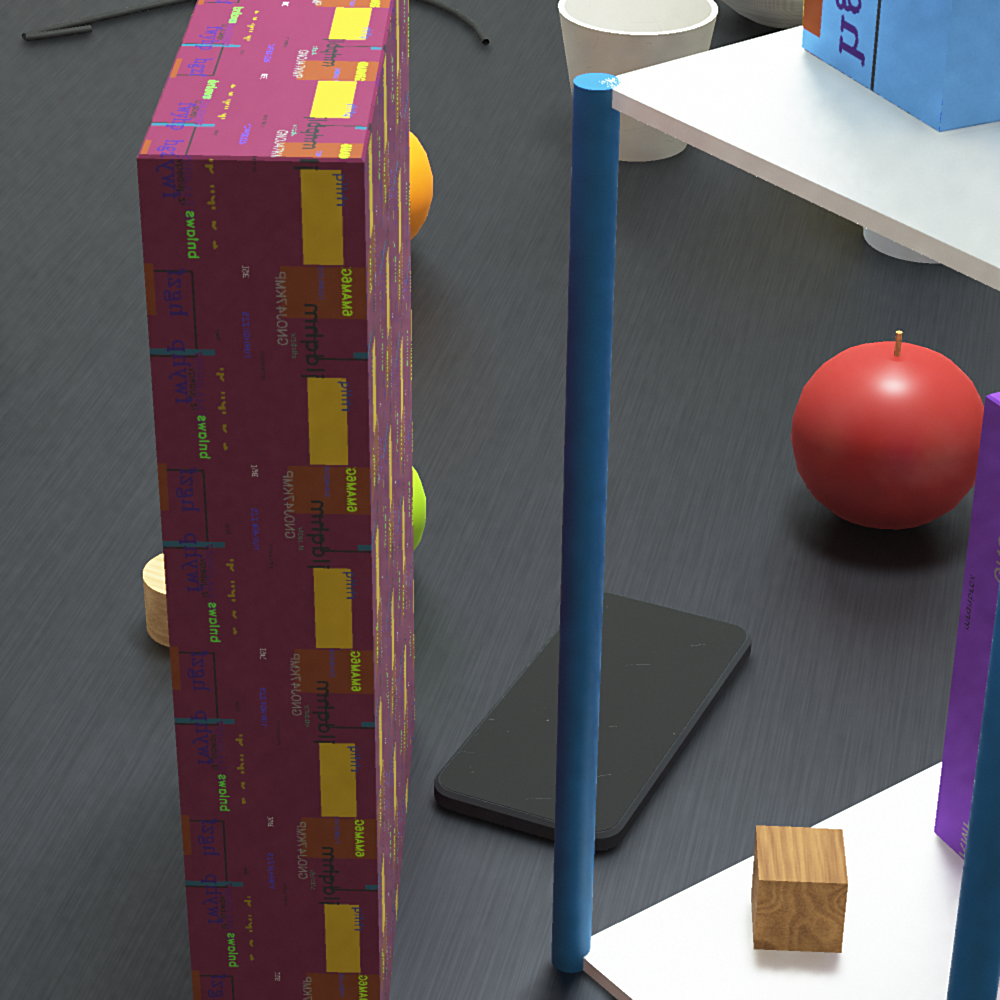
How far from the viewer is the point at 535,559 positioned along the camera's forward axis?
3.322 ft

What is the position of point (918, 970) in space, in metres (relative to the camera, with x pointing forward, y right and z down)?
(0.792, 0.131, 0.147)

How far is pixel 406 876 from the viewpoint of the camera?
83.9 cm

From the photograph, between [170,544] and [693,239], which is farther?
[693,239]

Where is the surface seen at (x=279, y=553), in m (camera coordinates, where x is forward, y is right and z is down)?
(0.664, -0.058, 0.014)

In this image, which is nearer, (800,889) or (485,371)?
(800,889)

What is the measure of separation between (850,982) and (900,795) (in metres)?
0.10

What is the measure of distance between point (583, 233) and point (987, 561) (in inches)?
7.71

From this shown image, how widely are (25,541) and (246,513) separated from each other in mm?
384

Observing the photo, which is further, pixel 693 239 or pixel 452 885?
pixel 693 239

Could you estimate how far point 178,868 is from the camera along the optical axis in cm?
84.1

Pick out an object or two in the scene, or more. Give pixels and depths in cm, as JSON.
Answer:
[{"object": "cube", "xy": [799, 889], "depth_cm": 78.7}]

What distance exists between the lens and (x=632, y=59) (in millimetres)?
1328

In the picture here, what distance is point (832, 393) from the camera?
100.5 cm

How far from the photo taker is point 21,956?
0.80 meters

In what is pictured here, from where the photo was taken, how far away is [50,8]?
5.154 ft

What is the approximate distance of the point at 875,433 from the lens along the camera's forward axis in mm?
991

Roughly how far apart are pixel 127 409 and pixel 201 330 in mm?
495
